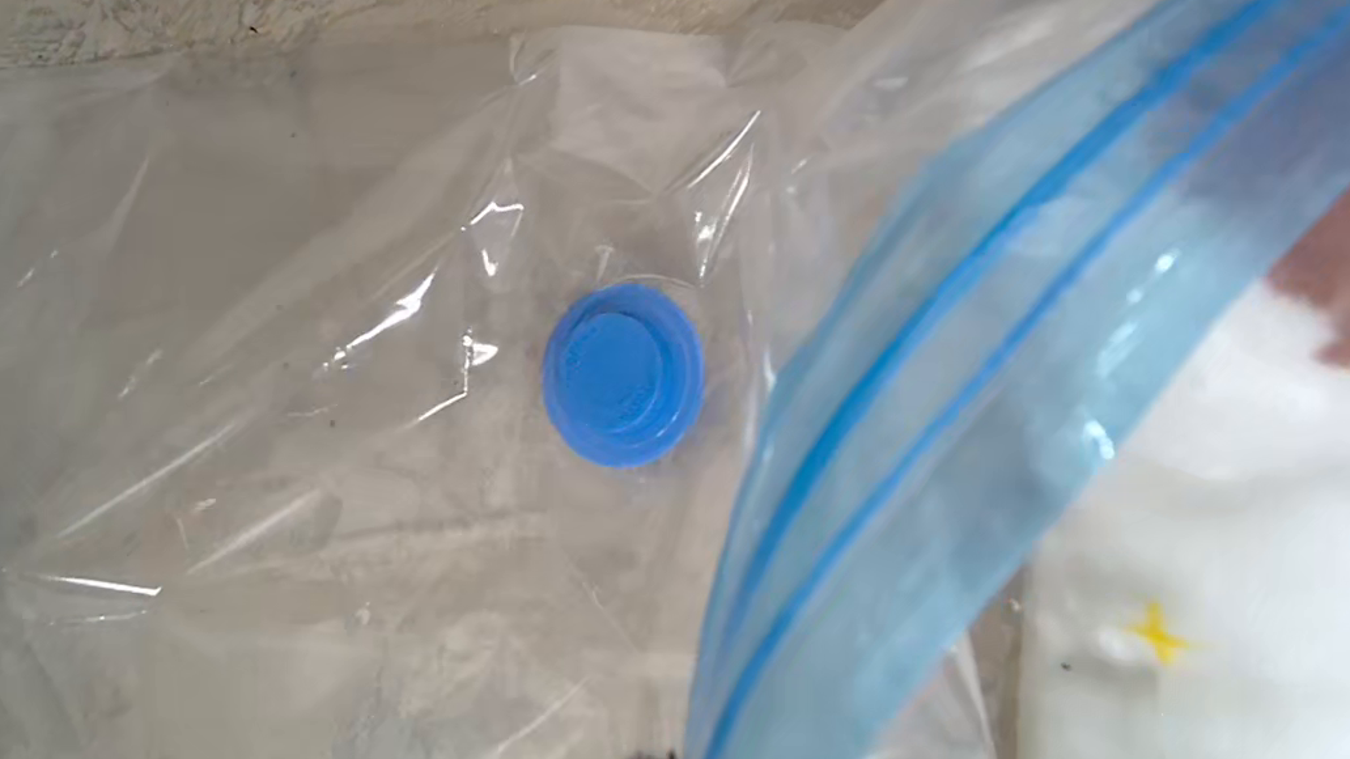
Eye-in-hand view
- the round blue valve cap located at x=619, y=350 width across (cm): 5.0
